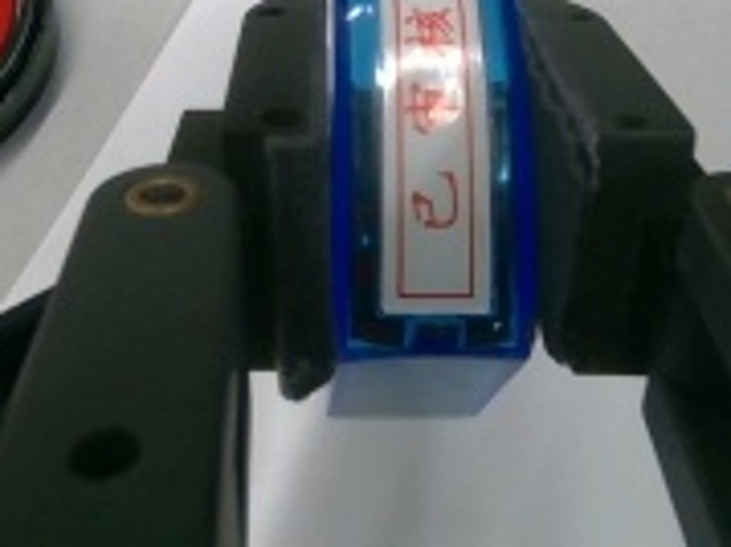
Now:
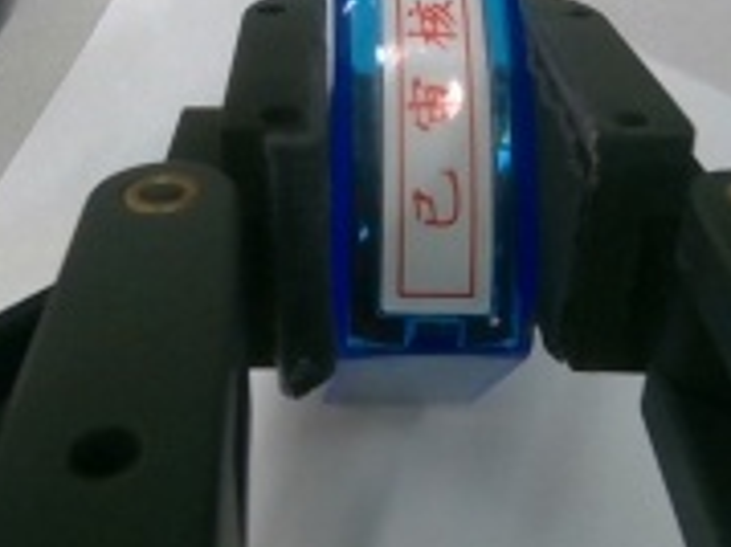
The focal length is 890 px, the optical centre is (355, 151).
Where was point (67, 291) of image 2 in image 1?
on the gripper
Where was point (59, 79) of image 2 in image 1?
[98, 150]
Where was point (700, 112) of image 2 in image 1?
hidden
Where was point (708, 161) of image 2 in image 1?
hidden
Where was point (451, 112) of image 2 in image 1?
moved
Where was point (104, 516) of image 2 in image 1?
on the gripper
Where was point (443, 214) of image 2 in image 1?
moved
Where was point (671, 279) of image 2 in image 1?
on the gripper
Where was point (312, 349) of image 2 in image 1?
on the gripper
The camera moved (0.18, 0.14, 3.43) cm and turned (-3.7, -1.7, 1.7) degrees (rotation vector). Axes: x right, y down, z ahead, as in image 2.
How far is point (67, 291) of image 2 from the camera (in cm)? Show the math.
Same point in image 1: it moves with the camera, so can't triangulate
Depth by eye ~ 6.6 cm
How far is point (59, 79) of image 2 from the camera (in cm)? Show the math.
Same point in image 1: (98, 150)
Lens distortion: small
Corrected for the turn = (98, 150) rotated by (3.7, 1.7, -1.7) degrees = (125, 100)
Parallax in x = 125 - 59 = 66 px
Pixels from centre = 125 - 355 = -230 px
Depth = (focal length * move right - pixels from centre * move ahead) / parallax = (890 * 0.18 - (-230) * 3.43) / 66 = (160.2 - (-788.9)) / 66 = 949.1 / 66 = 14.4 cm
